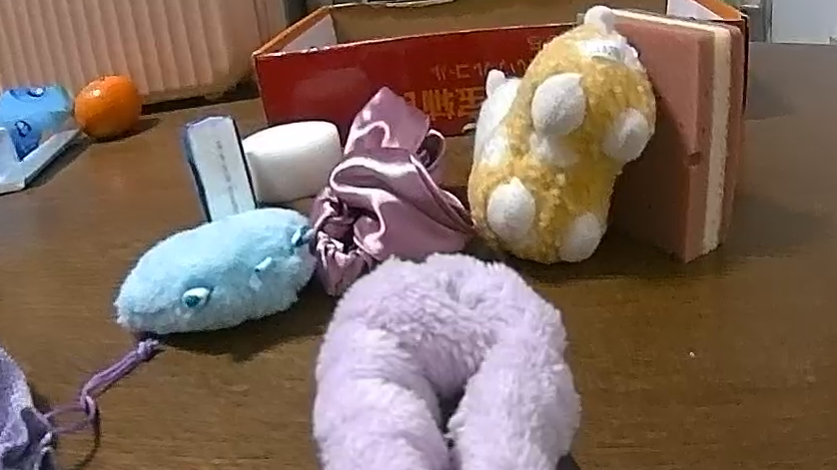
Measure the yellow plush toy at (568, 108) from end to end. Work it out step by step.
Physical span ≈ 10.8 cm
Endpoints: (500, 250), (614, 15)
Span in pixels = √((614 − 500)² + (250 − 15)²) = 261 px
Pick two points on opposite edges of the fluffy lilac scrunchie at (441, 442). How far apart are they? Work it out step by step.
Physical span ≈ 3.7 cm
Endpoints: (317, 452), (557, 469)
Span in pixels = √((557 − 317)² + (469 − 452)²) = 241 px
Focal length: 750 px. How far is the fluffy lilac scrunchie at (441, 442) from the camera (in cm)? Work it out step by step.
Distance = focal length × physical span ÷ span in pixels = 750 × 3.7 ÷ 241 = 11.5 cm
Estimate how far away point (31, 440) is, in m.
0.204
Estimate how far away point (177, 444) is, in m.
0.240
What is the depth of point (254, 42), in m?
0.669
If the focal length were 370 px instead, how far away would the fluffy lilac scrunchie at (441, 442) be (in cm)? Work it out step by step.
Distance = focal length × physical span ÷ span in pixels = 370 × 3.7 ÷ 241 = 5.7 cm
